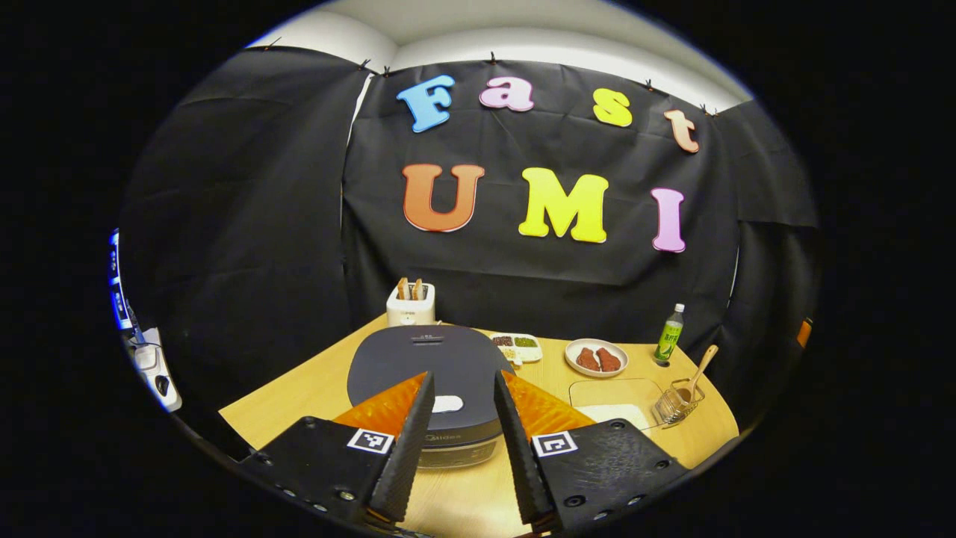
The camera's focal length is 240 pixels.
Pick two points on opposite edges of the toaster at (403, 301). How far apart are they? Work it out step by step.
True span ≈ 12.8 cm
Opposite edges: (386, 302), (433, 301)
Span in pixels = √((433 - 386)² + (302 - 301)²) = 47 px
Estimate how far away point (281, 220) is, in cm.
60.9
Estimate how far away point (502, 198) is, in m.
0.856
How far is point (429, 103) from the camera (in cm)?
75.8
